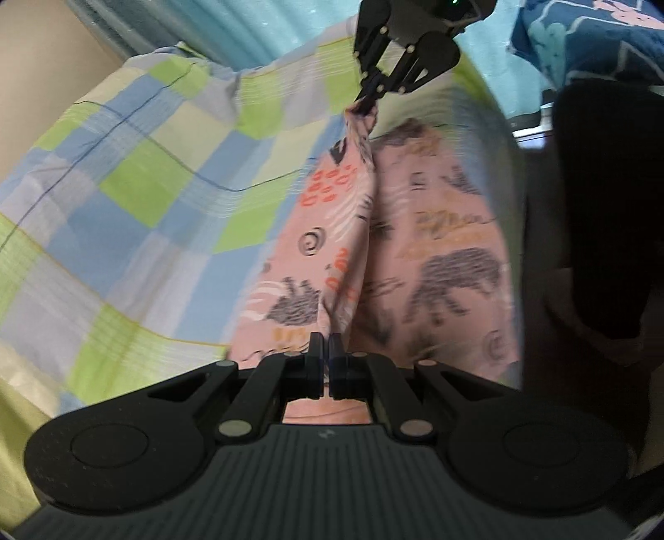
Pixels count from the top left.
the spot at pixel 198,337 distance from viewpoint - 43.3 centimeters
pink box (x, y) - Not in frame
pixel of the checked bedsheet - 136,199
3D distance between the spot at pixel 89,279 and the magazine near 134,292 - No magazine in this image
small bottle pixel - Not visible
